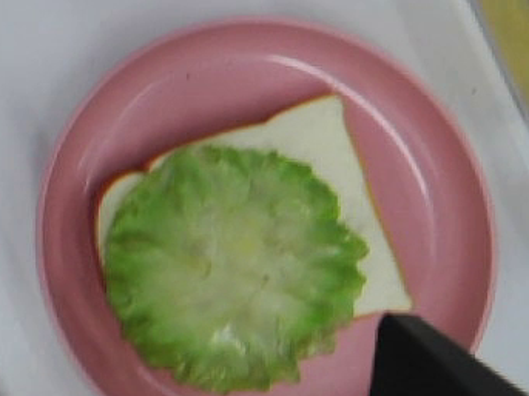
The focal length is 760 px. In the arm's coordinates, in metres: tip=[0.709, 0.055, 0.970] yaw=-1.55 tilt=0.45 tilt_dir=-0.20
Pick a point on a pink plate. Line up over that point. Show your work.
Pink plate: pixel (212, 79)
Spot straight below the gripper: (95, 278)
Gap right in the image ≈ 0.054 m
Gap up in the image ≈ 0.095 m
Image right, in the arm's axes = (cos(yaw), sin(yaw)) = (cos(-1.55), sin(-1.55)) = (0.021, -1.000)
Image up, in the arm's axes = (-sin(yaw), cos(yaw)) = (1.000, 0.021)
Move = gap right × image right + gap up × image up = 0.054 × (0.021, -1.000) + 0.095 × (1.000, 0.021) = (0.096, -0.052) m
New position = tip + move = (0.709, 0.055) + (0.096, -0.052) = (0.805, 0.003) m
Distance to move = √(0.096² + (-0.052)²) = 0.109 m
Lined up to begin with (within 0.02 m)? 0.109 ≥ 0.02, so no
